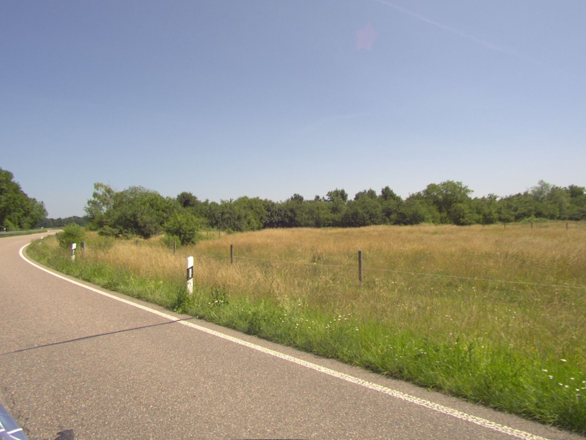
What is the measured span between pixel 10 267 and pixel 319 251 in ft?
56.1

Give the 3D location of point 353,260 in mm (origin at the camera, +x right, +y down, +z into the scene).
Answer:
(3523, 2291, 21813)

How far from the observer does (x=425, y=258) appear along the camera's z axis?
62.8 ft

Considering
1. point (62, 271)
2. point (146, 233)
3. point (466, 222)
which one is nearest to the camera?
point (62, 271)

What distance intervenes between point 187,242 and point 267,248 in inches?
441

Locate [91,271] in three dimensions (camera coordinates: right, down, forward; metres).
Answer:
(-6.03, 1.51, 10.60)

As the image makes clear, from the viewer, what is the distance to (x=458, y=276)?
15.0 metres

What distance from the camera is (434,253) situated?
67.4 ft

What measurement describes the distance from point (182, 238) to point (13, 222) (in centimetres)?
5510

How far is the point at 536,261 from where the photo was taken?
17072 millimetres

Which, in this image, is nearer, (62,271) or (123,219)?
(62,271)

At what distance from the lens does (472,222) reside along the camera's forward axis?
75.3m

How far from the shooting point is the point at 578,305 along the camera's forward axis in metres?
8.88

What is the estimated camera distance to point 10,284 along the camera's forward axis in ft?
29.0

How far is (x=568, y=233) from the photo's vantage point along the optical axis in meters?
42.1

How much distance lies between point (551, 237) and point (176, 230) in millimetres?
38546

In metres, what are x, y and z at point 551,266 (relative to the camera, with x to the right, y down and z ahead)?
(10.80, 1.86, 15.92)

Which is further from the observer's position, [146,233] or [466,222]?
[466,222]

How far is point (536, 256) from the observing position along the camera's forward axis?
673 inches

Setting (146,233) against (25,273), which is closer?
(25,273)

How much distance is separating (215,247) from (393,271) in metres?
17.2

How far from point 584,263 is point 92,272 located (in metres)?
18.1

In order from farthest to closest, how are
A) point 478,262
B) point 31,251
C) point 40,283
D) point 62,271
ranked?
point 31,251 > point 478,262 > point 62,271 > point 40,283
